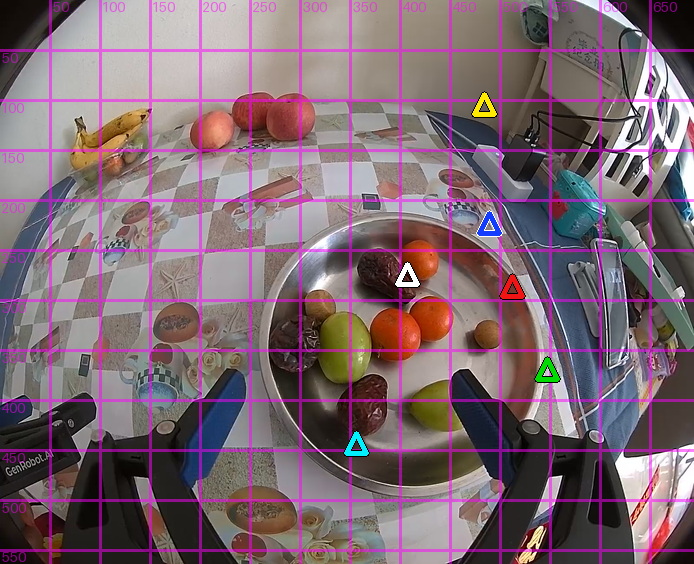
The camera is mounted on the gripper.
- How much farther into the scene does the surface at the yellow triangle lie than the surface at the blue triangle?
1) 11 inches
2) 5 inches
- 2)
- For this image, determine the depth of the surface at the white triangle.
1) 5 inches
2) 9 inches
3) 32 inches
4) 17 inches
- 2)
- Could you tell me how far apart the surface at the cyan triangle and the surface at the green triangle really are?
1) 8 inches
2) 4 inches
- 1)
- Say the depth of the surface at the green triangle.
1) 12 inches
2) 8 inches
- 2)
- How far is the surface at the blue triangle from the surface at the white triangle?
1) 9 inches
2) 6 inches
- 2)
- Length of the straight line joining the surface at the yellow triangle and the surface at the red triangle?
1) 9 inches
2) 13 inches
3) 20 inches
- 3)
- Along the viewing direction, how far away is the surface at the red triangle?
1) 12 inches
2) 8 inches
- 2)
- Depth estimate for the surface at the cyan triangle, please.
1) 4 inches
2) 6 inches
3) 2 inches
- 2)
